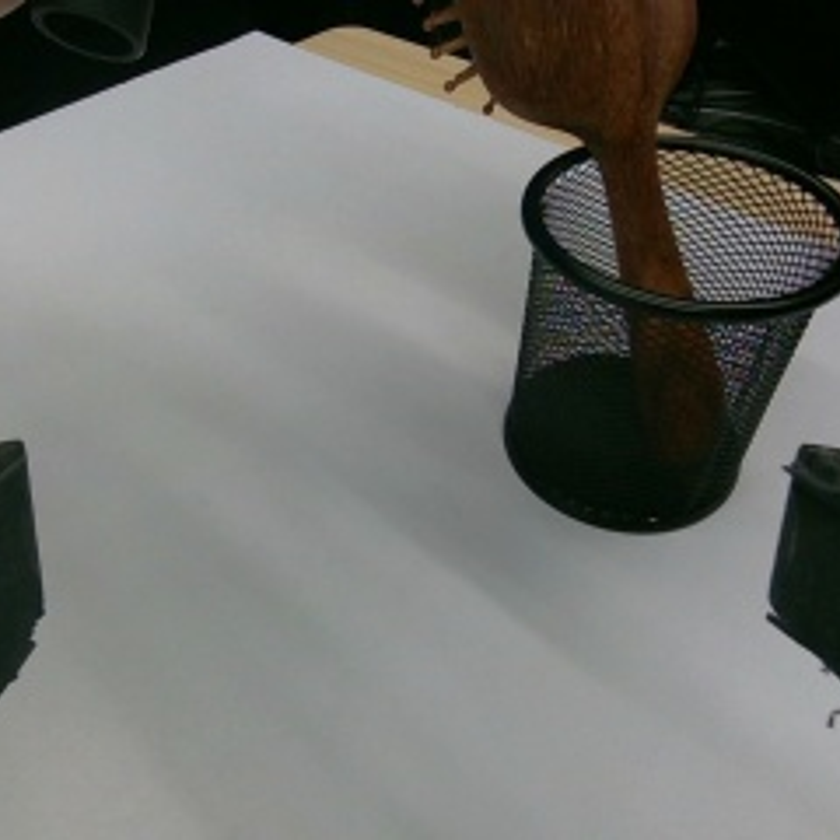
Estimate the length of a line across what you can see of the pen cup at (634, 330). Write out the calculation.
True span ≈ 12.4 cm
Edge pixels: (540, 494), (738, 152)
Apparent span = √((738 - 540)² + (494 - 152)²) = 395 px
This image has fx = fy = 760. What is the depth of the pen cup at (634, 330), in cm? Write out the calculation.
Distance = focal length × true span / apparent span = 760 × 12.4 / 395 = 23.9 cm
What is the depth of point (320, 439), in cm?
29.2
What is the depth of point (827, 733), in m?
0.20
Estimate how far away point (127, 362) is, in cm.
32.9
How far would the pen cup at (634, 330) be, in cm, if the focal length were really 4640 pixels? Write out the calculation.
Distance = focal length × true span / apparent span = 4640 × 12.4 / 395 = 145.7 cm
